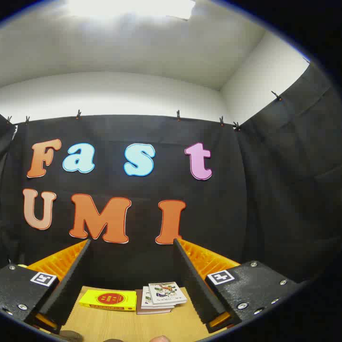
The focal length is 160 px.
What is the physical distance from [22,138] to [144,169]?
113.8 centimetres

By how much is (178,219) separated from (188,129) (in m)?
0.700

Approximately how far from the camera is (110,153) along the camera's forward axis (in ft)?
3.036

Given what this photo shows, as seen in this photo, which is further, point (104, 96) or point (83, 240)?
point (104, 96)

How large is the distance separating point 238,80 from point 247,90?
0.332m

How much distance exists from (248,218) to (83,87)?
256.8 centimetres

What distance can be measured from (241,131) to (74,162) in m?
1.224

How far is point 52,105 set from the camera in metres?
1.432

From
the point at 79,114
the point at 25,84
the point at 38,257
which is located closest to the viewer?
the point at 38,257

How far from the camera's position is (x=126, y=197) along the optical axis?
84.4 cm

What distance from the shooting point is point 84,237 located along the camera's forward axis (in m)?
0.714

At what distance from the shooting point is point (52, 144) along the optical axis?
0.895m

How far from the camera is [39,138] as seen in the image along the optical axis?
2.940 ft

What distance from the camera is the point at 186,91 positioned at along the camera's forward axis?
2193 millimetres

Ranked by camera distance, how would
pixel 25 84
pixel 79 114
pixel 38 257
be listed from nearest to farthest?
1. pixel 38 257
2. pixel 79 114
3. pixel 25 84

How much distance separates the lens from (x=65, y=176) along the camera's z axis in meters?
0.829

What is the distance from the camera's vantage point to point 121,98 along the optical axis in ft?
5.852

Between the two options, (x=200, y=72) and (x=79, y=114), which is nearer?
(x=79, y=114)

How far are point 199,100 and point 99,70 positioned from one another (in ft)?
5.654

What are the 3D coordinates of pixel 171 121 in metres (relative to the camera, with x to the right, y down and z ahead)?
(0.020, -0.414, 1.092)

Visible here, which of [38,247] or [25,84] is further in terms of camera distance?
[25,84]

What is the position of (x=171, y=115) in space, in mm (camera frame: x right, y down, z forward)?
(21, -490, 1147)

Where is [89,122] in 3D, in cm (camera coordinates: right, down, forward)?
(-58.8, -43.7, 101.1)
